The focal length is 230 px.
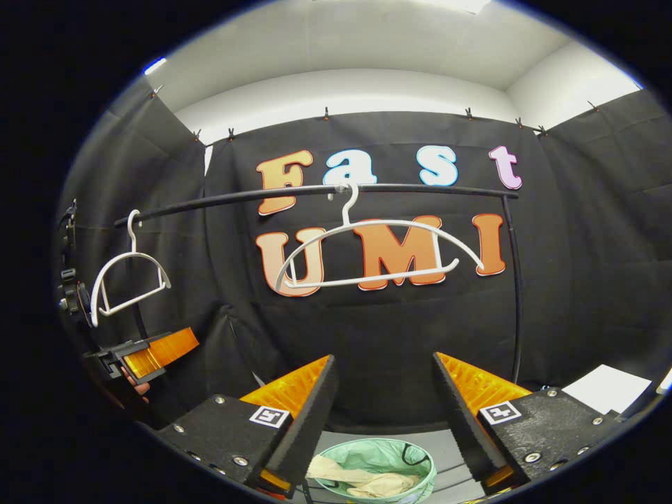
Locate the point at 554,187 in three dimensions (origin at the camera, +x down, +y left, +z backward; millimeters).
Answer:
(-473, -1273, -801)

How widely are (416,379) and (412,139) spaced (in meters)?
1.360

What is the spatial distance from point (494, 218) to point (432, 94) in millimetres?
1032

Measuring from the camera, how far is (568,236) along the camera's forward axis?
76.3cm

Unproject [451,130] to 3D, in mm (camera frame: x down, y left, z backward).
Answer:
(-767, -587, -931)

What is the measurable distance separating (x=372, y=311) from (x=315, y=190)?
27.50 inches

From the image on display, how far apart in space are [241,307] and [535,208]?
5.420 ft

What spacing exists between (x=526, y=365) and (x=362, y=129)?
5.786 feet

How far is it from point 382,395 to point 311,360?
41.5cm

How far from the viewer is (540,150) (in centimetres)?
82.6

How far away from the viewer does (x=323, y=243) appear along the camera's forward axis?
0.983 metres

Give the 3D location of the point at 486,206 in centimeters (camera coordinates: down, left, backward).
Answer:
(-26.4, -73.0, -90.0)

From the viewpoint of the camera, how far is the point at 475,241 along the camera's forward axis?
0.901 metres

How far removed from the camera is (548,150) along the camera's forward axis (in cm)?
79.8

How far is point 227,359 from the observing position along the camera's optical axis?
0.880 metres

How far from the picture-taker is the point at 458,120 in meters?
0.931

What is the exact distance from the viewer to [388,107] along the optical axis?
3.383 ft

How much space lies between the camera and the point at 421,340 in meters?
0.883
